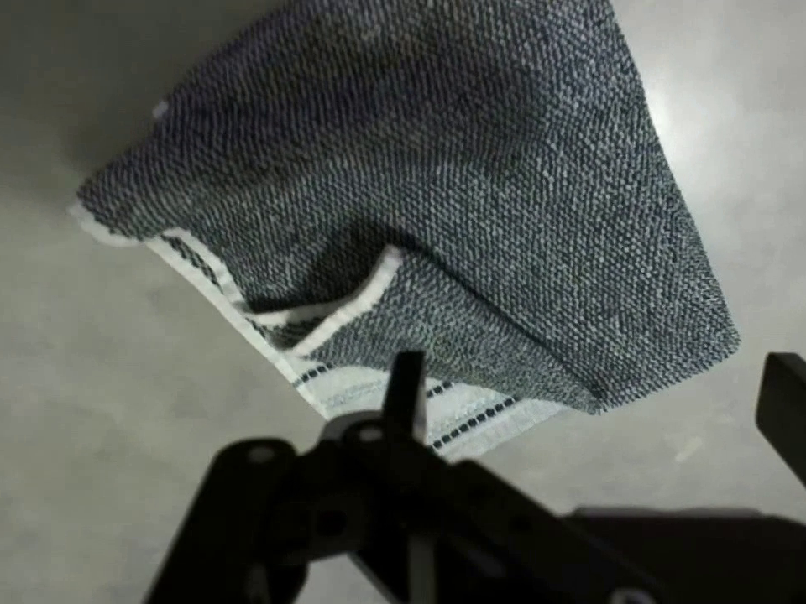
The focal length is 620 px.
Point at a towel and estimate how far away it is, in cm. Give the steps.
Position in the image: (498, 184)
Opposite edges: (207, 298), (654, 127)
Apparent span = √((654 - 207)² + (298 - 127)²) = 479 px
Real span ≈ 23.4 cm
Distance = focal length × real span / apparent span = 620 × 23.4 / 479 = 30.3 cm
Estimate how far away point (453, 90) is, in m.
0.261
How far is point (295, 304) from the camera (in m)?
0.311
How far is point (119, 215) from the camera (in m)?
0.245
